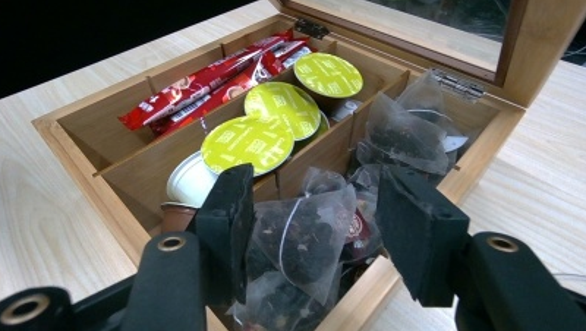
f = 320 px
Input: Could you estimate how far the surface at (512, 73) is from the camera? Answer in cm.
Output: Roughly 17.7 centimeters.
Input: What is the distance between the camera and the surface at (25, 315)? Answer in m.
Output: 0.048 meters or so.
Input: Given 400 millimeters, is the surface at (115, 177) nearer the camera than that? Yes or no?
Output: Yes
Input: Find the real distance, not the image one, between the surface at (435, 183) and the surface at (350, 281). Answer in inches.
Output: About 2.9 inches, straight-line.
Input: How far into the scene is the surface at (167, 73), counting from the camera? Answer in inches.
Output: Its depth is about 9.6 inches.
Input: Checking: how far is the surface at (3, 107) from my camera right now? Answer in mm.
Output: It's 337 millimeters away.
